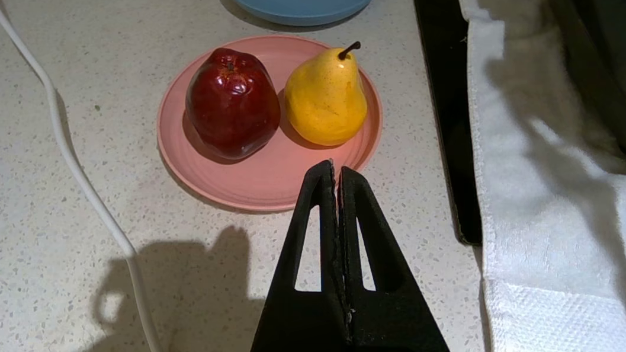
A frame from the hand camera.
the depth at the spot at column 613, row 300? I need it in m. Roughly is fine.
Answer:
About 0.28 meters from the camera.
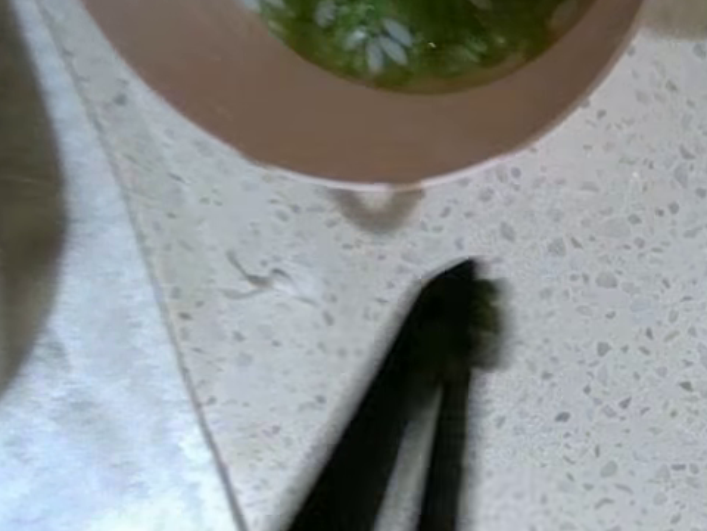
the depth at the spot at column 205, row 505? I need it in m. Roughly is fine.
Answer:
About 0.32 meters from the camera.
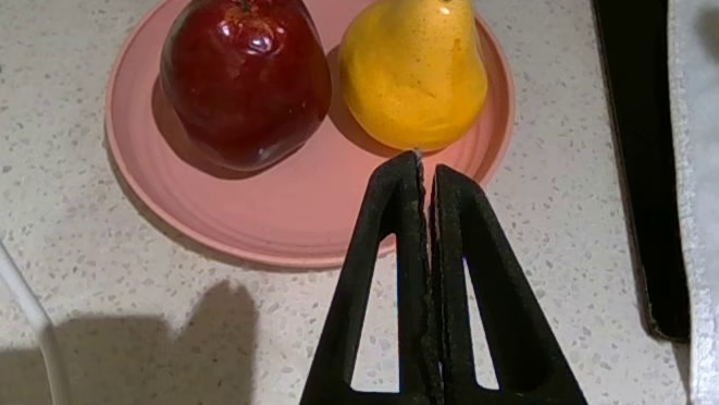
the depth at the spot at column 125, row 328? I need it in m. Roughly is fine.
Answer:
About 0.29 meters from the camera.
